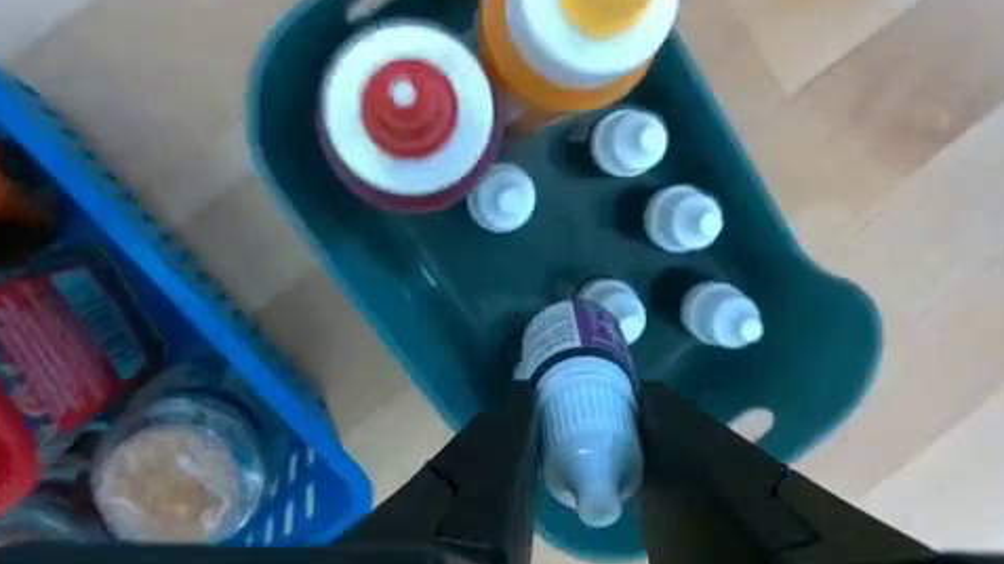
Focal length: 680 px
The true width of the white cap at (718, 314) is 0.021 m.
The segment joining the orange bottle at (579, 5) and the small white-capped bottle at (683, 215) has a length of 0.083 m.
